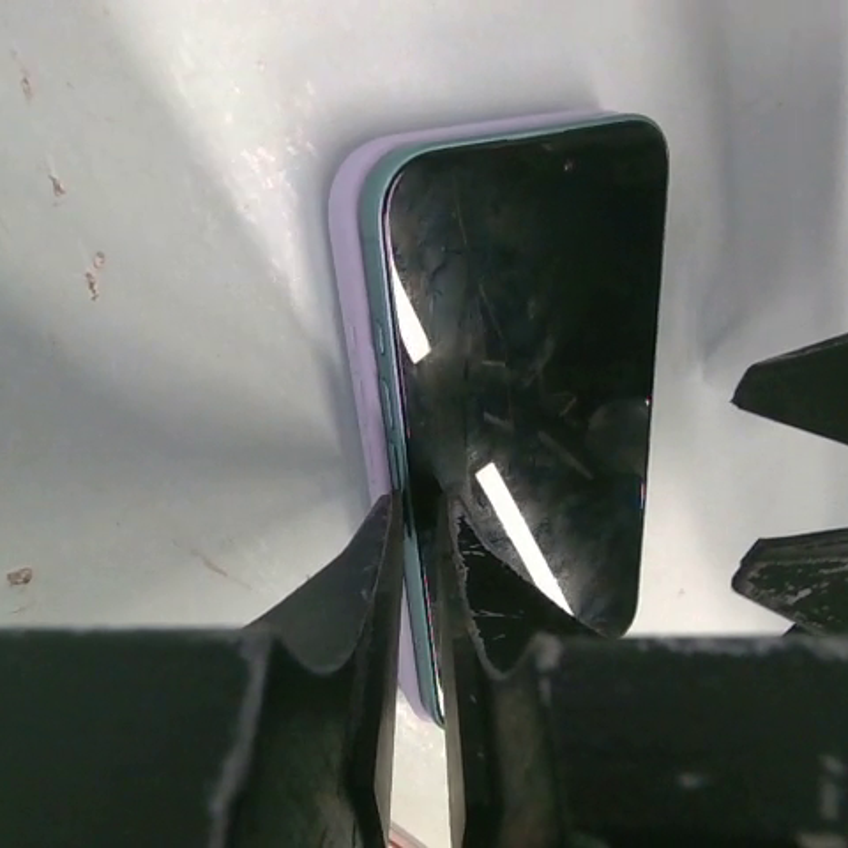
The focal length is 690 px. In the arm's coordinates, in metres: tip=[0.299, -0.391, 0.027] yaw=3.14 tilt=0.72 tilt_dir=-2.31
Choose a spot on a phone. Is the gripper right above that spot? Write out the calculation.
Phone: pixel (497, 246)
Going straight down, the gripper lands at: (384, 483)
Error right in the image ≈ 0.015 m
Error up in the image ≈ 0.056 m
Image right, in the arm's axes = (cos(yaw), sin(yaw)) = (cos(3.14), sin(3.14)) = (-1.000, 0.002)
Image up, in the arm's axes = (-sin(yaw), cos(yaw)) = (-0.002, -1.000)
Move = error right · image right + error up · image up = 0.015 · (-1.000, 0.002) + 0.056 · (-0.002, -1.000) = (-0.015, -0.056) m
Target = tip + move = (0.299, -0.391) + (-0.015, -0.056) = (0.284, -0.447) m
Distance to move = √((-0.015)² + (-0.056)²) = 0.058 m
Lined up (within 0.02 m)? 0.058 ≥ 0.02, so no
